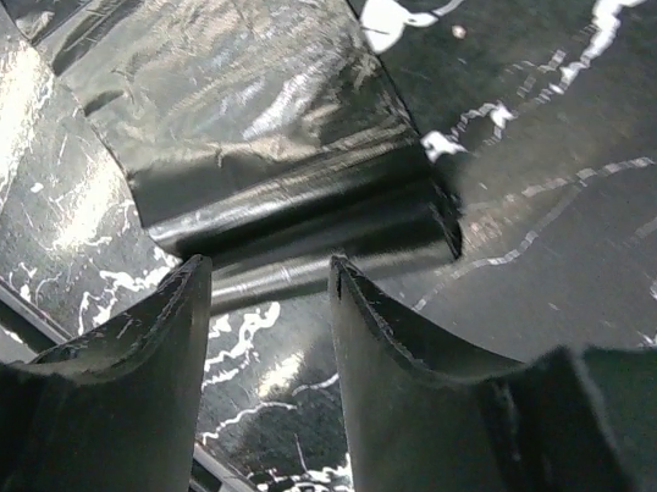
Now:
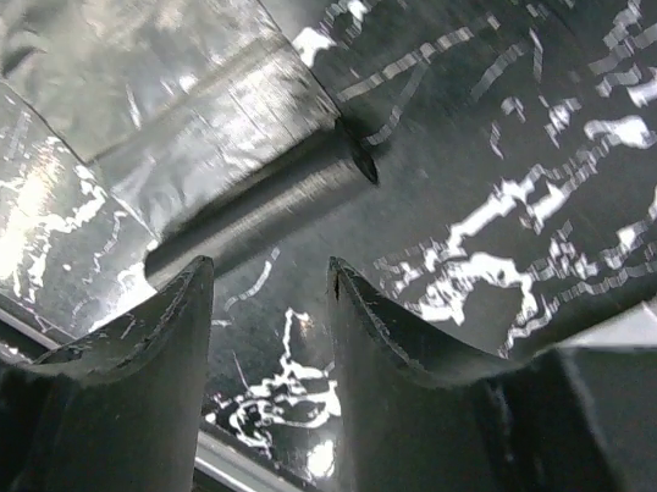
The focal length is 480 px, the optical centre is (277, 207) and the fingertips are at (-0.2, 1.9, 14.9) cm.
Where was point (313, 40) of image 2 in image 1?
[440, 145]
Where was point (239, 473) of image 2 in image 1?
out of view
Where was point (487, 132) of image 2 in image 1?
[650, 277]
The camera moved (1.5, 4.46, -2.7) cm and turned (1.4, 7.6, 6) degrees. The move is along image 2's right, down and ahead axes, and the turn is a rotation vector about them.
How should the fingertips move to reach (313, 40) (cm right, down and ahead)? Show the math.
Match in image 1: (440, 145)
Lens distortion: small
Without the rotation = (440, 145) rotated by (-1.4, -7.6, -6) degrees = (365, 146)
Disparity in y = 146 - 40 = 106 px
Pixels from centre = 146 - 207 = -61 px
Depth = (focal length × move down - pixels from centre × move ahead) / disparity = (480 × 4.46 - (-61) × (-2.7)) / 106 = (2140.8 - 164.7) / 106 = 1976.1 / 106 = 18.6 cm
Right of the camera = (x - centre x) × depth / focal length = (313 - 277) × 18.6 / 480 = 1.4 cm
Down from the camera = (y - centre y) × depth / focal length = (40 - 207) × 18.6 / 480 = -6.5 cm
From the fingertips = (right, down, depth) - fingertips = (1.4, -6.5, 18.6) - (-0.2, 1.9, 14.9) = (1.6, -8.4, 3.7) cm
If I closed now, would that point be between the fingertips? no
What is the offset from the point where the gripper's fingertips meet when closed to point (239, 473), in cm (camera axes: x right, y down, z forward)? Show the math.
Match in image 1: out of view, so can't triangulate
Estimated depth ≈ 34.9 cm
Right of the camera ≈ -2.7 cm
Down from the camera ≈ 19.5 cm
From the fingertips = (right, down, depth) - fingertips = (-2.7, 19.5, 34.9) - (-0.2, 1.9, 14.9) = (-2.5, 17.6, 20.0) cm
If I closed now, would that point be between the fingertips? no
